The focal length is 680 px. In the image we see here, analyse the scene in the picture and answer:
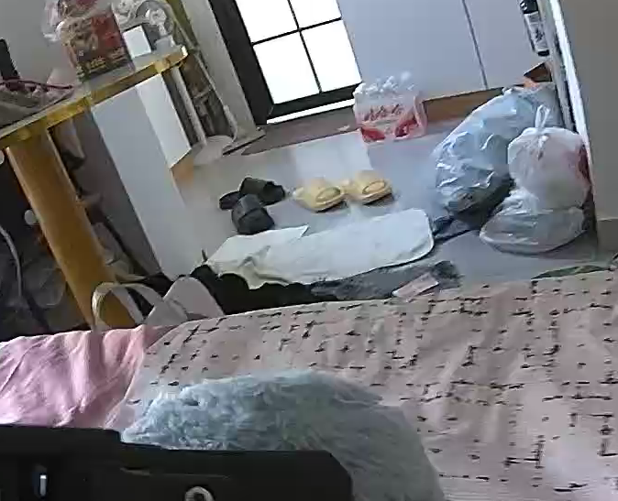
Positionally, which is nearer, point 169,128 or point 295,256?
point 295,256

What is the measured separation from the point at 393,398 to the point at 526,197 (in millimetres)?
1173

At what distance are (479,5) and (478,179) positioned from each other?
1121mm

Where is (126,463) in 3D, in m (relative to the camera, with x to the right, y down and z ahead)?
(-0.026, 0.030, 0.093)

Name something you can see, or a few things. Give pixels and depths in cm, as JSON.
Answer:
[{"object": "round table", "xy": [22, 133], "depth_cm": 77.0}]

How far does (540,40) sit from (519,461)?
1459mm

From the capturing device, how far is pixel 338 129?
3043 millimetres

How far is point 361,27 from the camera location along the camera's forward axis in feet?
8.71

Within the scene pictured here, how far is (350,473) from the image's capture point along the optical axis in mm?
121

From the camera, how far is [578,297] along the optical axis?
534 millimetres

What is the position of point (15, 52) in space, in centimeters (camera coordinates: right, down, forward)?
(-74.5, -53.4, 161.7)

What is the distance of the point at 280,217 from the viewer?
2.26m

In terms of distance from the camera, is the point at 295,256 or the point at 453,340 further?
the point at 295,256

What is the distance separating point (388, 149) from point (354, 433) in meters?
2.44

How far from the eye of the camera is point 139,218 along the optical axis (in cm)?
181.6

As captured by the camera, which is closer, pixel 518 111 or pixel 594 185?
pixel 594 185

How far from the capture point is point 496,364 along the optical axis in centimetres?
50.1

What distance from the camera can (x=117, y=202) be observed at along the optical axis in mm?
1786
